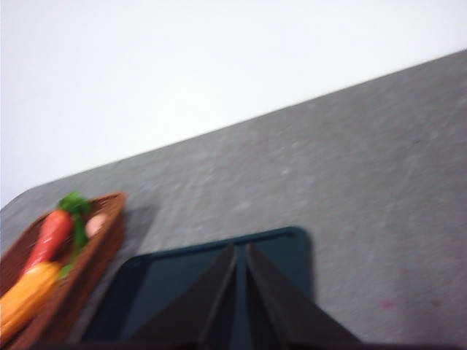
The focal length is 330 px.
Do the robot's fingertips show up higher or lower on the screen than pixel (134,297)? Higher
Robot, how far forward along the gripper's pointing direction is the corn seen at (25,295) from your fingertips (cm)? Approximately 22.1 centimeters
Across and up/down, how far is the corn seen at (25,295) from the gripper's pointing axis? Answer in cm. Left: 26.4 centimeters; down: 21.5 centimeters
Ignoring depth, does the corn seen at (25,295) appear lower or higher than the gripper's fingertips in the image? Lower
